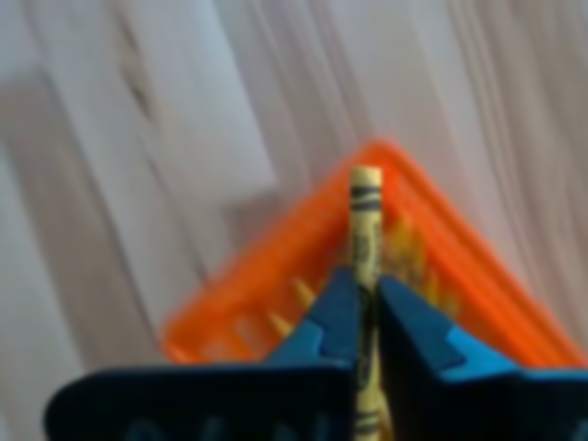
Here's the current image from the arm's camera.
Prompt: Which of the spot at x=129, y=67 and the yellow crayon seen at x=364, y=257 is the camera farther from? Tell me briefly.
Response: The spot at x=129, y=67.

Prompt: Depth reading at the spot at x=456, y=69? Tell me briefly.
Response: About 18.3 cm from the camera.

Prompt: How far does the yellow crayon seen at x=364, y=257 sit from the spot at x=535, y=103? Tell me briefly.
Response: Close to 14.3 cm.

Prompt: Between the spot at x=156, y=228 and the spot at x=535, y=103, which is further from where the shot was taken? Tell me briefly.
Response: Probably the spot at x=156, y=228.

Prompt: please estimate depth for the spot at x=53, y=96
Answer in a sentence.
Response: I'd estimate 22.0 cm.

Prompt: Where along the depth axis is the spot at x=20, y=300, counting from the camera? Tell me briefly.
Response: About 22.8 cm from the camera.

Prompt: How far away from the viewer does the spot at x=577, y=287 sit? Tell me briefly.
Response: About 17.7 cm from the camera.

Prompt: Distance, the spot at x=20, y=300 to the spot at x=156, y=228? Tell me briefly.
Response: About 8.6 cm apart.

